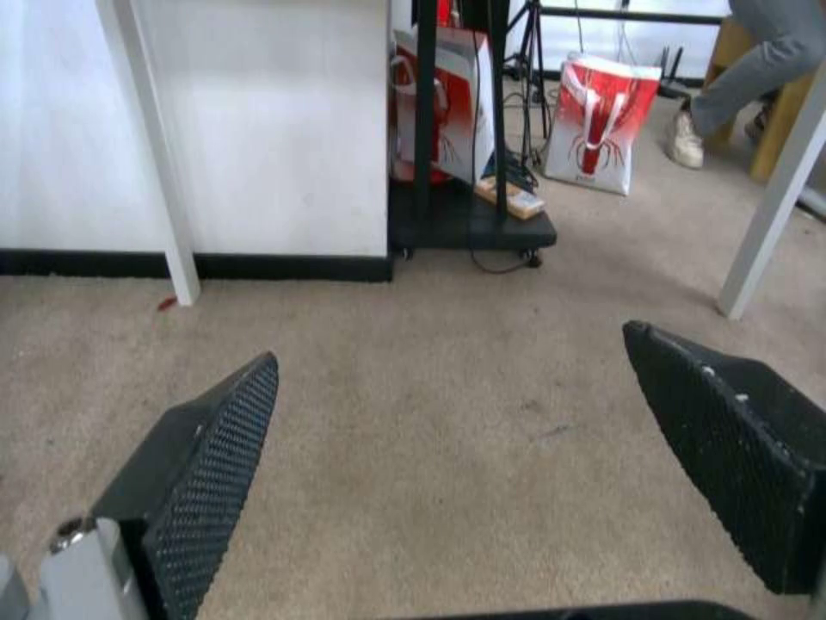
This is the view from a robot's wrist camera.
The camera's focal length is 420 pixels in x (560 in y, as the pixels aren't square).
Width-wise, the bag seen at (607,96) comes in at 0.26 m.
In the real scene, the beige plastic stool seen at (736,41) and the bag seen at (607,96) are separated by 0.79 m, point to point.
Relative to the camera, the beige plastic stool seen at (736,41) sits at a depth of 1.64 m.
